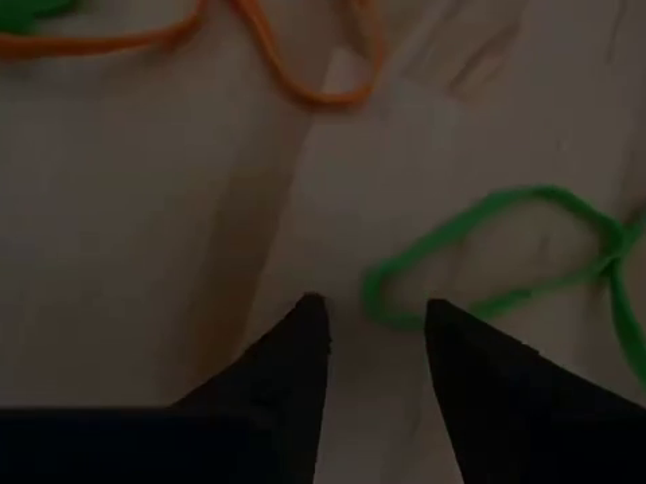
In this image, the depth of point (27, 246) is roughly 9.4 cm.
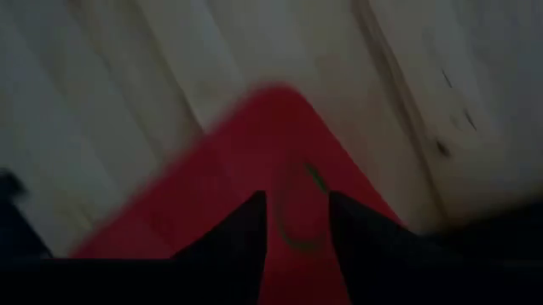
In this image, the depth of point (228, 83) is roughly 19.6 cm.
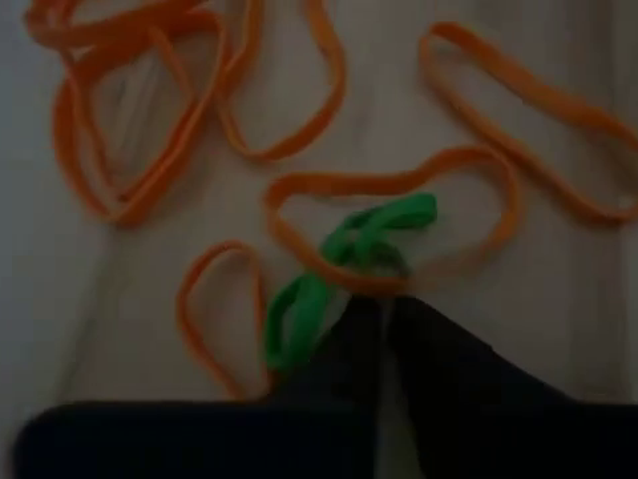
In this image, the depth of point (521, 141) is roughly 10.7 cm.
